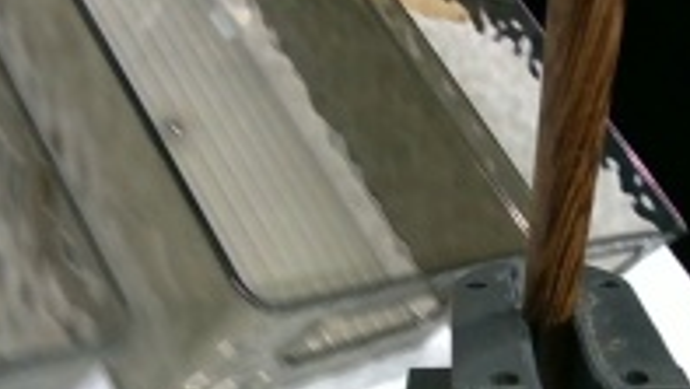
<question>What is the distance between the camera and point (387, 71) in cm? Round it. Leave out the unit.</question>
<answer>37</answer>
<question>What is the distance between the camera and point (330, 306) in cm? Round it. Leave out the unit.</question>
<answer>22</answer>
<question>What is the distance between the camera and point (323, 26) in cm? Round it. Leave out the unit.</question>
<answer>40</answer>
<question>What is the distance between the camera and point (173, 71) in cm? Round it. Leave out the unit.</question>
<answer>38</answer>
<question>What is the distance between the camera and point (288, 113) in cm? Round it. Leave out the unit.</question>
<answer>41</answer>
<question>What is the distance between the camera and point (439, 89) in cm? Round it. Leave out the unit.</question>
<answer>36</answer>
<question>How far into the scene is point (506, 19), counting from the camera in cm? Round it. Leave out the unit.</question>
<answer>52</answer>
